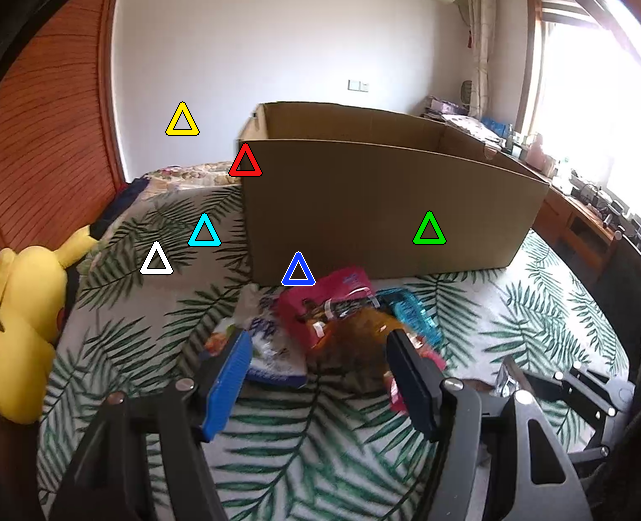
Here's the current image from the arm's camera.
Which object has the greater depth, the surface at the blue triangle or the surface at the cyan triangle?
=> The surface at the cyan triangle.
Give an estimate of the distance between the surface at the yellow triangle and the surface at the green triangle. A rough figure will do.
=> 2010 mm.
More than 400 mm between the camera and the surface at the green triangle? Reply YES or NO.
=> NO.
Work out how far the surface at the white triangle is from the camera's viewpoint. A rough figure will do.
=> 228 mm.
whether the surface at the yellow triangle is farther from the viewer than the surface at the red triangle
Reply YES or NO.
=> YES.
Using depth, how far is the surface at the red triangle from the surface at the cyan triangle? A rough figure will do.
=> 163 mm.
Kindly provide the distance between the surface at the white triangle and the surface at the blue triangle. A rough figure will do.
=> 156 mm.
